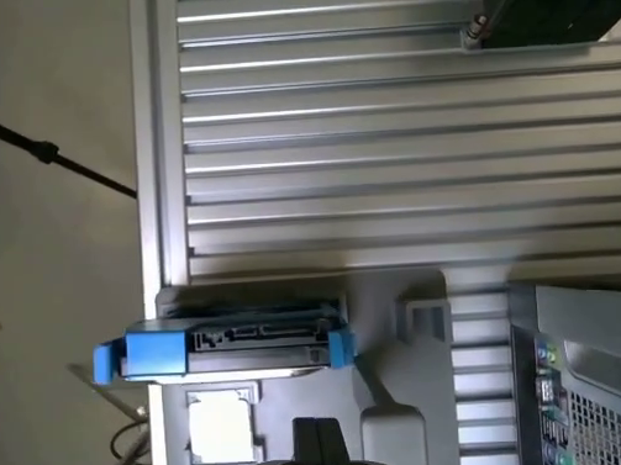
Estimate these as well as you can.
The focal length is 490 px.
(1) How far apart are pixel (203, 206) and pixel (590, 83) in real space, point to point? Answer in millimetres. Answer in JSON.
Solution: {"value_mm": 305}
(2) What is the distance between the camera and pixel (424, 331)? Answer in millimetres. Answer in JSON.
Solution: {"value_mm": 347}
(3) What depth does the camera see pixel (32, 322) at? Answer in millimetres. Answer in JSON.
Solution: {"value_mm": 1170}
(4) Find the distance between pixel (203, 206) and the camera. Answer in millimetres. Answer in JSON.
Solution: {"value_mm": 368}
(5) What's the length of the vector from pixel (32, 322) to pixel (424, 331)? Answer in millimetres. Answer in JSON.
Solution: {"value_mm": 1146}
